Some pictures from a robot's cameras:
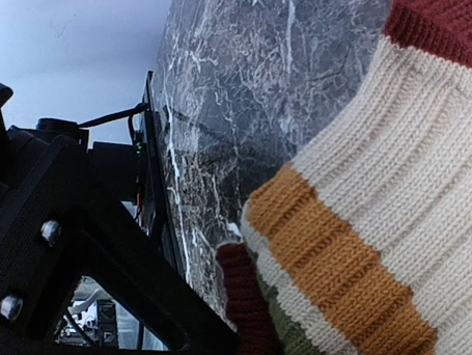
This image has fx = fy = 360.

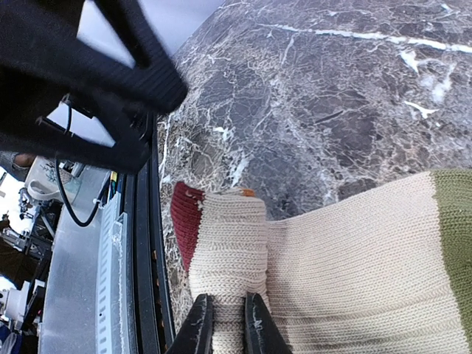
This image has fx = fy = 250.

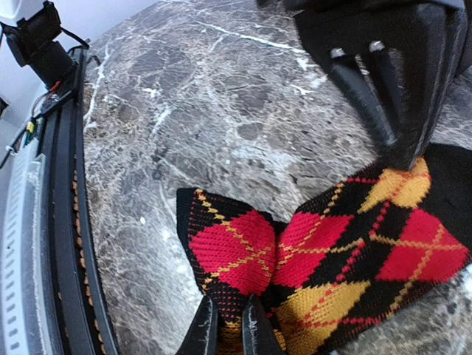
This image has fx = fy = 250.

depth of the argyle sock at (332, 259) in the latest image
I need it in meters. ~0.098 meters
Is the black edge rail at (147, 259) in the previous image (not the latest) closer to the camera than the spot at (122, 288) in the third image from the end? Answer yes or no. no
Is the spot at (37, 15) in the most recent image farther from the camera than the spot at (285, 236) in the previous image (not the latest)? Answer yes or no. yes
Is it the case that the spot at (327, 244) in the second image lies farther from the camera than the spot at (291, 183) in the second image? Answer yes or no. no
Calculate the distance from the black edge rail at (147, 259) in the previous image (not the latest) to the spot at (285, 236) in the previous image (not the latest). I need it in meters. ~0.128 meters
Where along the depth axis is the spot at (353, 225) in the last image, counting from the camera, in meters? ~0.103 meters
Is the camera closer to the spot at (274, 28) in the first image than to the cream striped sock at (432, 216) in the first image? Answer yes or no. no
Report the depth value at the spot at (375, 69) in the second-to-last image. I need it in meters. ~0.116 meters
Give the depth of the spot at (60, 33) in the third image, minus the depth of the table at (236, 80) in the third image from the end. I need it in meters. 0.111 meters
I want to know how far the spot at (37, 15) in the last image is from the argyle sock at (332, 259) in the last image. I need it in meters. ~0.420 meters
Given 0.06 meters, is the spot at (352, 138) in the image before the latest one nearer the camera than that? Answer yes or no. no
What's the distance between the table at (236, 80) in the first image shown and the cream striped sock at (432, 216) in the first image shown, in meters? ~0.134 meters
